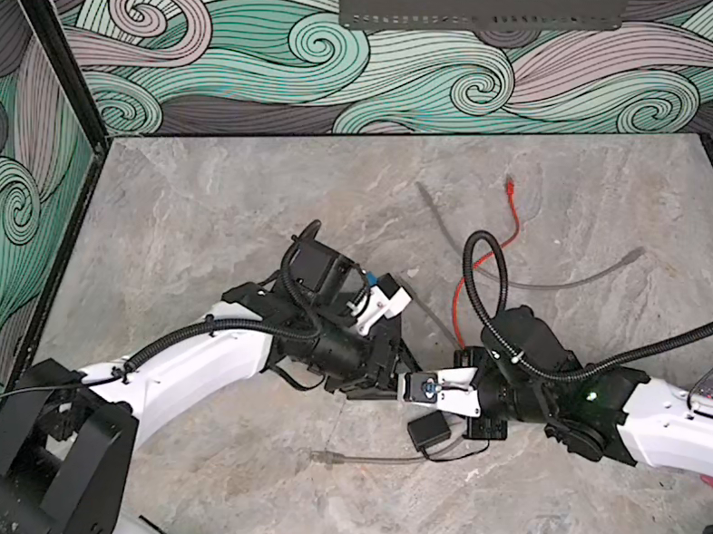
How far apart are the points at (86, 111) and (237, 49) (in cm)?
31.7
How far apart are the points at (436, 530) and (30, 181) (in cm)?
80.8
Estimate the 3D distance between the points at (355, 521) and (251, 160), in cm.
64.9
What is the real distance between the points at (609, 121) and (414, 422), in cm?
71.4
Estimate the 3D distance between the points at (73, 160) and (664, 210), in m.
1.06
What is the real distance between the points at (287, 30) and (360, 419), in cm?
64.4
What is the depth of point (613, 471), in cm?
85.3
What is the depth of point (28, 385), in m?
0.46
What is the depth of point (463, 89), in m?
1.23
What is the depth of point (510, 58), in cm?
117.6
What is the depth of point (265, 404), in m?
0.91
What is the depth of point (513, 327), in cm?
65.1
